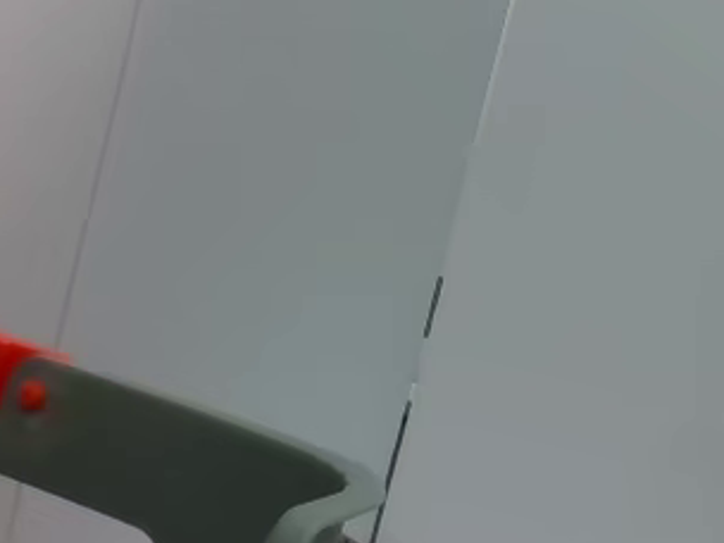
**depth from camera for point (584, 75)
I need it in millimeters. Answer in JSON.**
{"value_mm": 956}

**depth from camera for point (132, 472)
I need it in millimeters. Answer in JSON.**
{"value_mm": 410}

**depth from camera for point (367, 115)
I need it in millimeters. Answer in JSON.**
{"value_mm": 844}

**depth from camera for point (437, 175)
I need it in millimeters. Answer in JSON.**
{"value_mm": 948}

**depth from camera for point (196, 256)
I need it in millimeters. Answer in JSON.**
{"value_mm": 731}

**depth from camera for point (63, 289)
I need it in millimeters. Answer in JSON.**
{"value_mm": 648}

